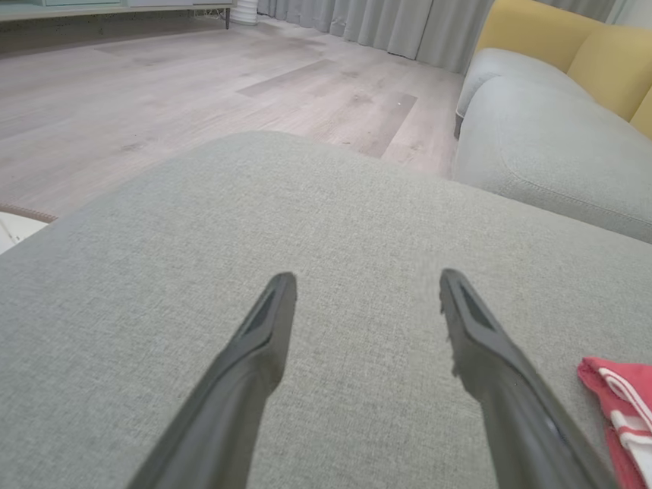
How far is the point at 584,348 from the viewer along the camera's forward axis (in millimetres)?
234

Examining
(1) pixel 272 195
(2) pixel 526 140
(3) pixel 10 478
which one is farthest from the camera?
(2) pixel 526 140

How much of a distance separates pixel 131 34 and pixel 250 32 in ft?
3.28

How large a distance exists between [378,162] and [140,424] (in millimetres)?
377

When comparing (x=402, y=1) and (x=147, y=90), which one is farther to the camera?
(x=402, y=1)

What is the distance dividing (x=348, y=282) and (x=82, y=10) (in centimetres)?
212.0

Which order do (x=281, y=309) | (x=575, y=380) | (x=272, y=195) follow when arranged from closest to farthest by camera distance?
1. (x=281, y=309)
2. (x=575, y=380)
3. (x=272, y=195)

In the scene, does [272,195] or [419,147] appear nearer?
[272,195]

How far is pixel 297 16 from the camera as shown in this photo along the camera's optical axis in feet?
11.98

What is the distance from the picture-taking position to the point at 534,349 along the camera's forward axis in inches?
8.99

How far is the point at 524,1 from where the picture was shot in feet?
7.65

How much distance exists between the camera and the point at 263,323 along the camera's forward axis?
8.7 centimetres

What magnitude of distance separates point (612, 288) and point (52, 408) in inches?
15.48

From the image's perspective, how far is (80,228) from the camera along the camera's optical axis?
0.29 metres

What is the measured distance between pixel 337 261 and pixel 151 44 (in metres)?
2.29

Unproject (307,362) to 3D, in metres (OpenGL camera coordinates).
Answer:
(-0.010, -0.066, -0.208)

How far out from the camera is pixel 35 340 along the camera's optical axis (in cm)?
20.6

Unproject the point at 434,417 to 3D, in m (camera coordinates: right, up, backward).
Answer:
(0.057, -0.092, -0.189)

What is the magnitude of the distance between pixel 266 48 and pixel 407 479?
2.76m

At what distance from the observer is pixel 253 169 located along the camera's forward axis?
38.7 cm

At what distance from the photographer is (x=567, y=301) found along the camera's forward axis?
0.883 feet

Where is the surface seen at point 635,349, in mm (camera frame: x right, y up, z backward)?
(221, -76, -238)

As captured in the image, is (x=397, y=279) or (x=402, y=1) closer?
(x=397, y=279)
